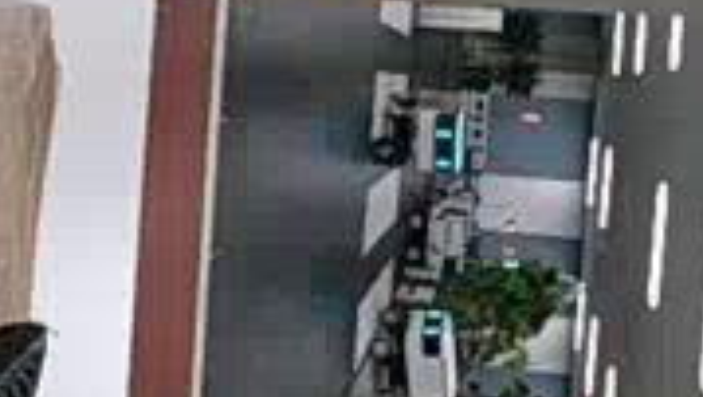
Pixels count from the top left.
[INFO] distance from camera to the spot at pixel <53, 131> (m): 0.48
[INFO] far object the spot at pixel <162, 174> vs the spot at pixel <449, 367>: spot at pixel <449, 367>
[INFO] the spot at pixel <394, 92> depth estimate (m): 7.86
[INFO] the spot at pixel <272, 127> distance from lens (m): 4.03
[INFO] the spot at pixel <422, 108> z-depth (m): 7.24
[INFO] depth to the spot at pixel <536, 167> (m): 12.07
